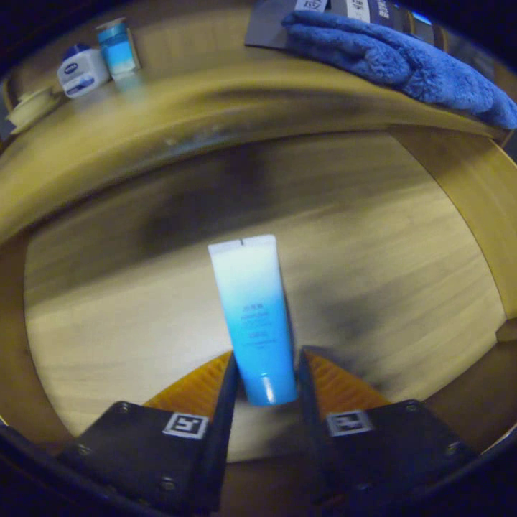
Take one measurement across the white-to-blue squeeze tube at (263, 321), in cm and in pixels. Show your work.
True size ≈ 3.6 cm
Edges: (227, 328), (289, 316)
Size in pixels = √((289 − 227)² + (328 − 316)²) = 63 px
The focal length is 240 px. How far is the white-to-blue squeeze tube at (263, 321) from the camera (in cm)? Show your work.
Depth = focal length × true size / size in pixels = 240 × 3.6 / 63 = 13.7 cm
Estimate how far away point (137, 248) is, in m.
0.173
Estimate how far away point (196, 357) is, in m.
0.148
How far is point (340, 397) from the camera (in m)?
0.088
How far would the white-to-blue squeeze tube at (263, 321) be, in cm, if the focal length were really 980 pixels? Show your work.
Depth = focal length × true size / size in pixels = 980 × 3.6 / 63 = 56.0 cm
